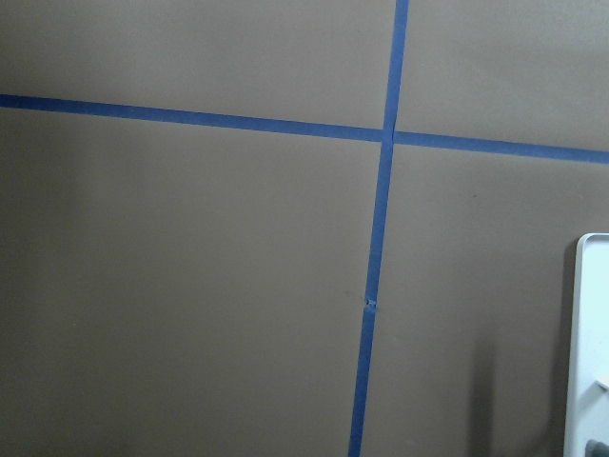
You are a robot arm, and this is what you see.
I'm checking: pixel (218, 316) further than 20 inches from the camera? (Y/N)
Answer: N
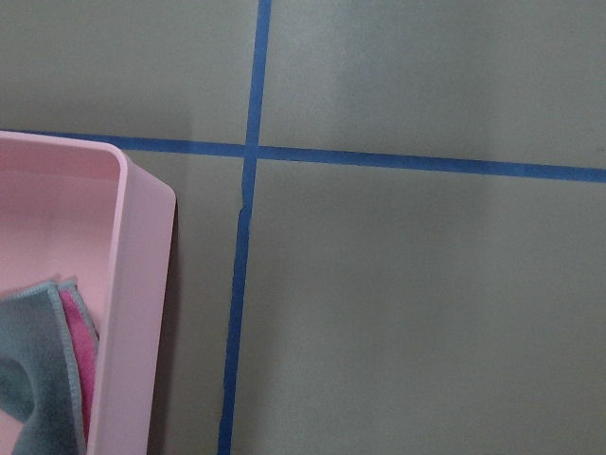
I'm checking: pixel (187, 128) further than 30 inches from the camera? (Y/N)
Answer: N
